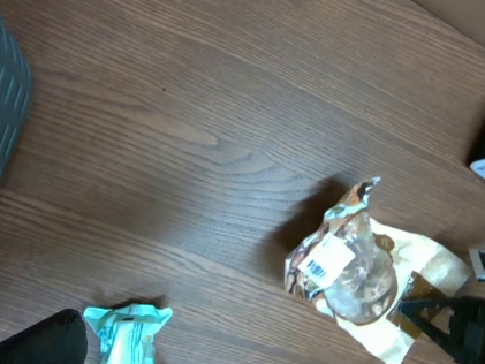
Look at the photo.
Query: The white label @ (330,256) sideways from the fingers: how far? Tell me briefly.
Result: Probably 49 millimetres right.
Query: fingertips to the white label @ (330,256), forward component along the approach axis only? Tell me briefly.
Result: Approx. 221 millimetres.
Query: Would the gripper still be short of the teal packet @ (126,326) after advancing 400 millimetres in the direction it points? Write 1 for yes and 0 for no.
Result: 0
Query: sideways move needed to align with the teal packet @ (126,326)? Tell me briefly.
Result: 138 millimetres left.
